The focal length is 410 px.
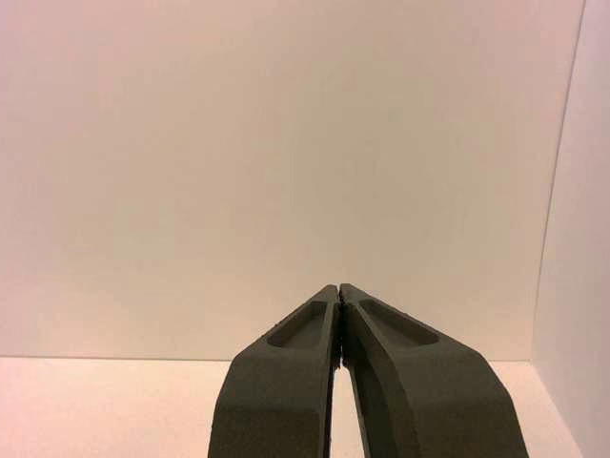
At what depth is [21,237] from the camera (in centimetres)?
63.2

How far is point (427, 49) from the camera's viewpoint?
19.46 inches

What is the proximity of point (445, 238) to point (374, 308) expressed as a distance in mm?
494

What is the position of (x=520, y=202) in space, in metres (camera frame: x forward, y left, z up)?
(0.557, -0.302, 0.037)

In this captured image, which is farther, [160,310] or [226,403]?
[160,310]

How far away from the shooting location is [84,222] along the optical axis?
24.05 inches

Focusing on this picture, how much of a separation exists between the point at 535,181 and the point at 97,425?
0.703m

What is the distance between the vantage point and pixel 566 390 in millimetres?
547

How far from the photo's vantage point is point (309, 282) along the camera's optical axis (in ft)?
1.976

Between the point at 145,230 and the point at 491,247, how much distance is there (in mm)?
506

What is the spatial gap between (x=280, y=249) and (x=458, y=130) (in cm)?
29.1

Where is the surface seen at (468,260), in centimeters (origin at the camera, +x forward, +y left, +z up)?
(58.3, -23.8, -4.5)

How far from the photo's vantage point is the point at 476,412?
2.70 inches

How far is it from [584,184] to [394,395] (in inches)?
21.62

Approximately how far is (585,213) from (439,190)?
0.180 m

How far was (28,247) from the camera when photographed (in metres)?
0.638

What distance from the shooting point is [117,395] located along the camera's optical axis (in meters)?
0.622

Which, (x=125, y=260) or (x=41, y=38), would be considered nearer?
(x=41, y=38)

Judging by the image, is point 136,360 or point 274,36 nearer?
point 274,36

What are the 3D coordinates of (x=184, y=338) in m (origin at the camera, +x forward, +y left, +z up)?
(0.662, 0.196, -0.178)

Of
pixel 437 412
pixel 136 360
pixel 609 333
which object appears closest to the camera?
pixel 437 412

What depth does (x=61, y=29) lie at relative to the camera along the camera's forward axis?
1.710 ft

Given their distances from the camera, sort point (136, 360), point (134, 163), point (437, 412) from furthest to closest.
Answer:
1. point (136, 360)
2. point (134, 163)
3. point (437, 412)
